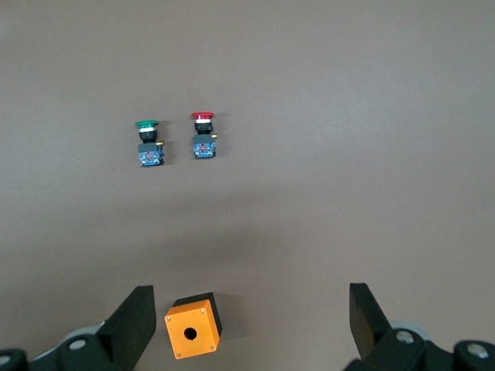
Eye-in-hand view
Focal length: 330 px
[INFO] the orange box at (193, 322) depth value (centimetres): 55.0
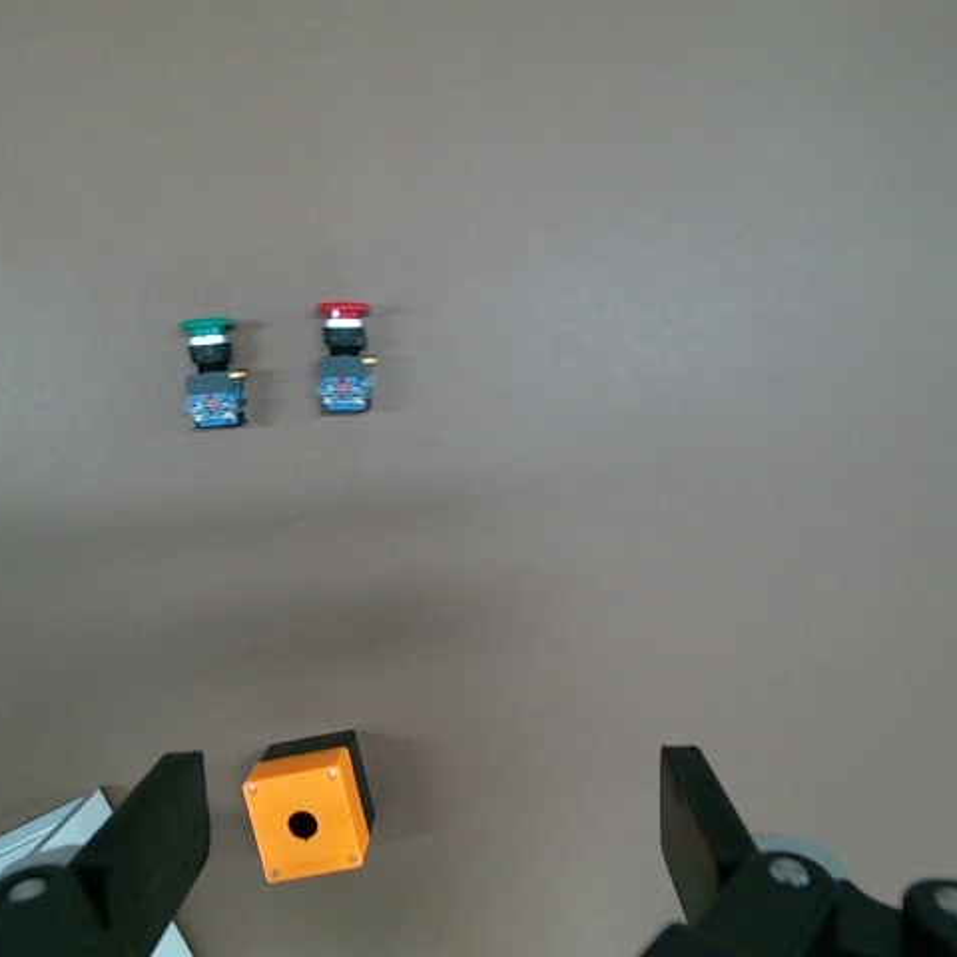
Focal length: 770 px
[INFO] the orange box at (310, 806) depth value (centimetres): 54.7
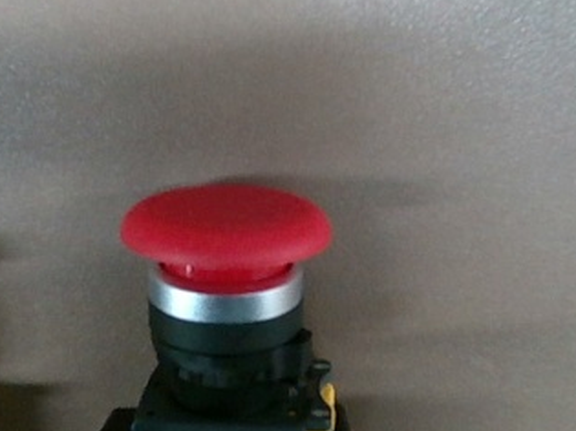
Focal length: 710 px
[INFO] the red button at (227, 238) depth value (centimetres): 12.4
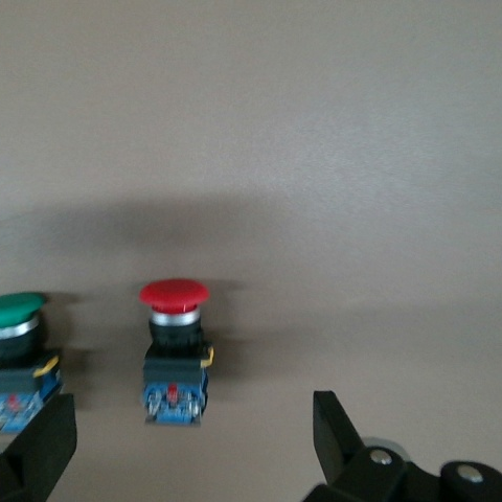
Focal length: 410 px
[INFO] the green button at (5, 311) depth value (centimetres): 22.4
